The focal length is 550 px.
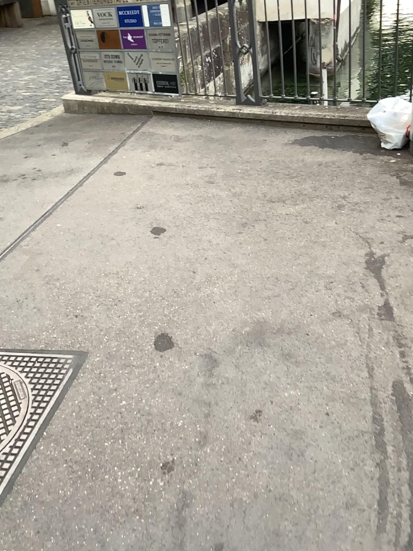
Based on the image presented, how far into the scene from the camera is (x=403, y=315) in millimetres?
2207

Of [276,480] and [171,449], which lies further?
[171,449]

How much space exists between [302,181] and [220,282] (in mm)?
1307

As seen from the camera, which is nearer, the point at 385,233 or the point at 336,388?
the point at 336,388

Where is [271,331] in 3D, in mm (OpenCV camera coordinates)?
(265, 227, 2218)

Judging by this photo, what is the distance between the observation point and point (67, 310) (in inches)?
98.8

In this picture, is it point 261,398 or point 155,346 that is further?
point 155,346

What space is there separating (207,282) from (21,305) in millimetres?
877

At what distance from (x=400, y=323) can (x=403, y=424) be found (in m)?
0.55

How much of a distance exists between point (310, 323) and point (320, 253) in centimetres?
59

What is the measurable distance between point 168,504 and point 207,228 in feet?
5.94

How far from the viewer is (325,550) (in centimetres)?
138

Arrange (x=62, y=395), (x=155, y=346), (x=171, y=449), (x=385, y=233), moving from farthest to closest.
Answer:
(x=385, y=233)
(x=155, y=346)
(x=62, y=395)
(x=171, y=449)

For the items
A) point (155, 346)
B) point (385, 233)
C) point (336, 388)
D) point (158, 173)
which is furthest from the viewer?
point (158, 173)

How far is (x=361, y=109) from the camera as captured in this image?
15.2 ft

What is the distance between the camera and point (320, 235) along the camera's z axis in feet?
9.47

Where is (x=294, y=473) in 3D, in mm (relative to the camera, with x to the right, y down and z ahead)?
(261, 582, 1600)

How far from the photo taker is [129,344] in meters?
2.25

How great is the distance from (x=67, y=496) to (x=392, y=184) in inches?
103

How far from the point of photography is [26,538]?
4.98 feet

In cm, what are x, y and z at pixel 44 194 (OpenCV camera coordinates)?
(-114, -57, 390)

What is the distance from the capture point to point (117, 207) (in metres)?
3.52

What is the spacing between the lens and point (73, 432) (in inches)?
72.8
